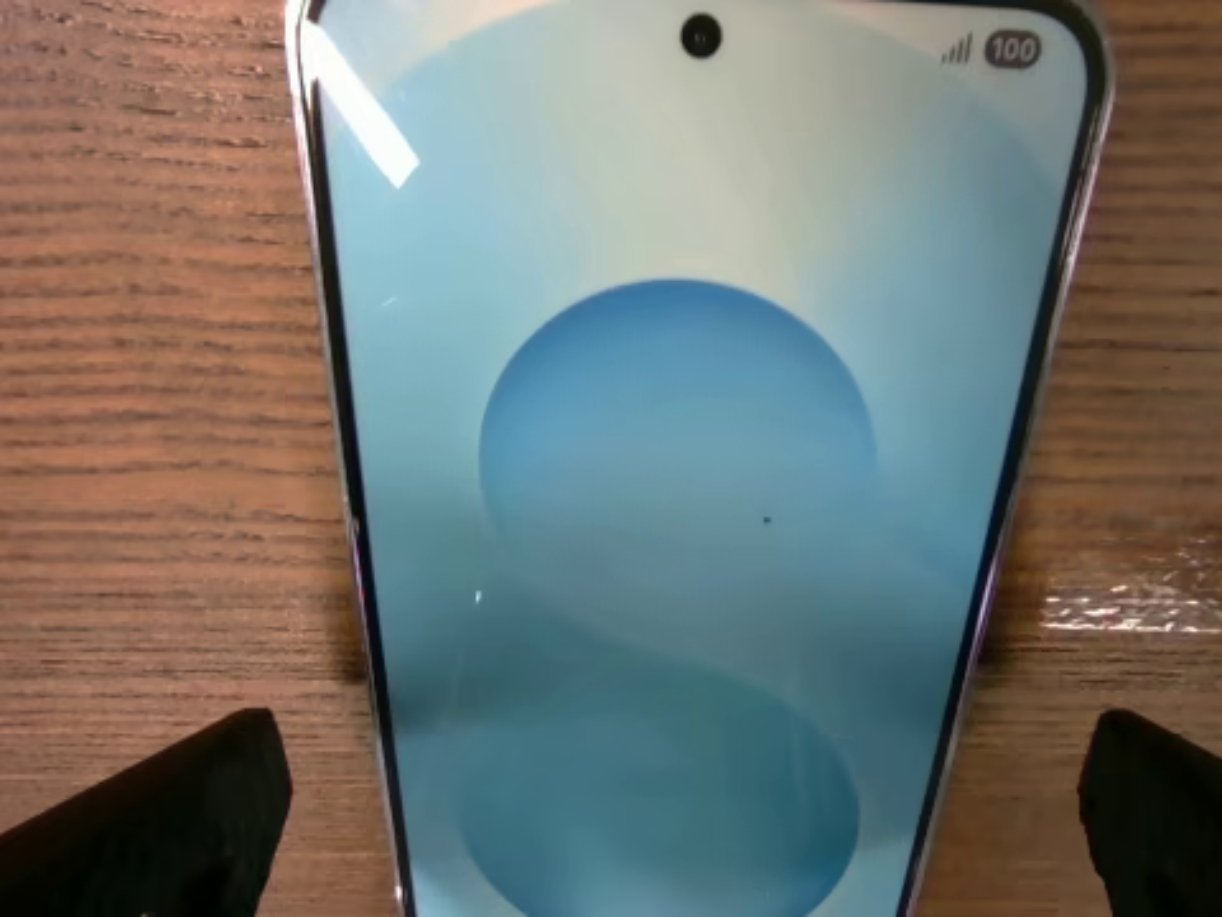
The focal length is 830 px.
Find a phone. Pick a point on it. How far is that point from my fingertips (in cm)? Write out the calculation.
Where the fingertips would meet: pixel (686, 753), depth ≈ 9.5 cm
Phone: pixel (696, 215), depth ≈ 7.8 cm
Forward = object depth - fingertip depth = 7.8 - 9.5 = -1.7 cm
Right of the fingertips ≈ 0.1 cm
Down from the fingertips ≈ -5.7 cm
Distance = √(forward² + right² + down²) = √((-1.7)² + 0.1² + (-5.7)²) = 5.9 cm
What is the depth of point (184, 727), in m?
0.110
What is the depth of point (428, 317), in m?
0.083
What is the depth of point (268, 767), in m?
0.091
